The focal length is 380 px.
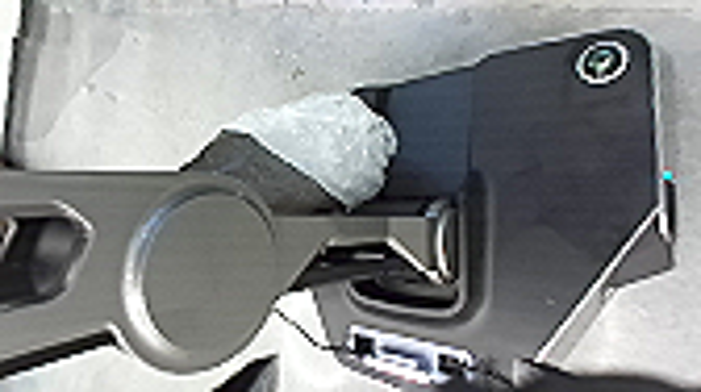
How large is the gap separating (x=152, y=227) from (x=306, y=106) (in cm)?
34.3

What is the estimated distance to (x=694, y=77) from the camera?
2.042 ft

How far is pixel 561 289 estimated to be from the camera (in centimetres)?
44.5

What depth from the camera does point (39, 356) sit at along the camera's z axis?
20.5 cm

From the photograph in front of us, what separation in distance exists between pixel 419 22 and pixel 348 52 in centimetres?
22.8

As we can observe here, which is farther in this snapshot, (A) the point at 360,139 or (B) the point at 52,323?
(A) the point at 360,139

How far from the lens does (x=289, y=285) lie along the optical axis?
309 millimetres

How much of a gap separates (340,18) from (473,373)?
1005mm

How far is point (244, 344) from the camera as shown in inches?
10.43

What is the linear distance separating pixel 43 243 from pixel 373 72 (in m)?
0.929

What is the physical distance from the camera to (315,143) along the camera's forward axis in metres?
0.496

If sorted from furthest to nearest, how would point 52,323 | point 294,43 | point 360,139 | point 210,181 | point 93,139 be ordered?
point 93,139 > point 294,43 > point 360,139 > point 210,181 > point 52,323

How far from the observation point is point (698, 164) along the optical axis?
610 mm

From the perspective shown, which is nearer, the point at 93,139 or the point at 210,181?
the point at 210,181

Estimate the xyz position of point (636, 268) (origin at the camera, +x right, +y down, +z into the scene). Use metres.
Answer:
(0.327, 0.083, 0.429)

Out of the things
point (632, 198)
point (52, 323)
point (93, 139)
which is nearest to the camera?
point (52, 323)

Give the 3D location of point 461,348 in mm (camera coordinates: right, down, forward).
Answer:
(149, 204, 505)

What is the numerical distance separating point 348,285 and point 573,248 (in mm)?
334

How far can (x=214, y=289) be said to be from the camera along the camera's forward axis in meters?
0.244

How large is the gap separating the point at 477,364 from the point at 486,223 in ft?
0.607

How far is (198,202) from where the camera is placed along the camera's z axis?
0.238 meters

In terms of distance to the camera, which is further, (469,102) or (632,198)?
(469,102)

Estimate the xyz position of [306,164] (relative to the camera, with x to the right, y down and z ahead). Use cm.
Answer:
(-5.4, -4.0, 47.8)
